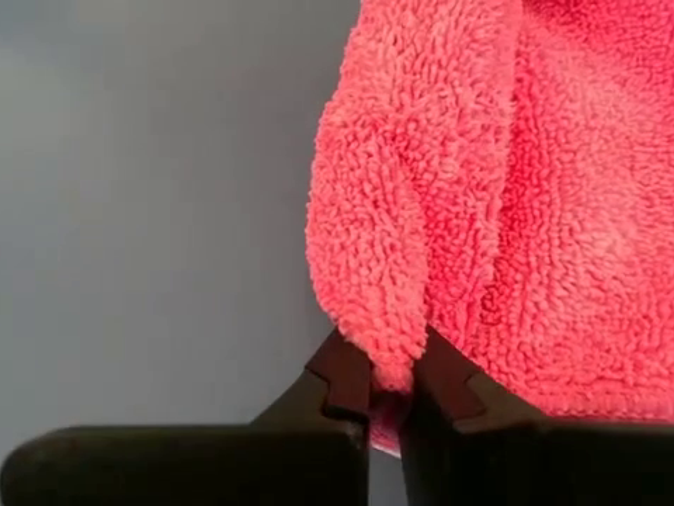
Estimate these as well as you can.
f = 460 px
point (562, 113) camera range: 0.146 m.
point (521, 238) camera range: 0.132 m.
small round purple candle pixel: Not found.
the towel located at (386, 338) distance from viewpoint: 0.084 m.
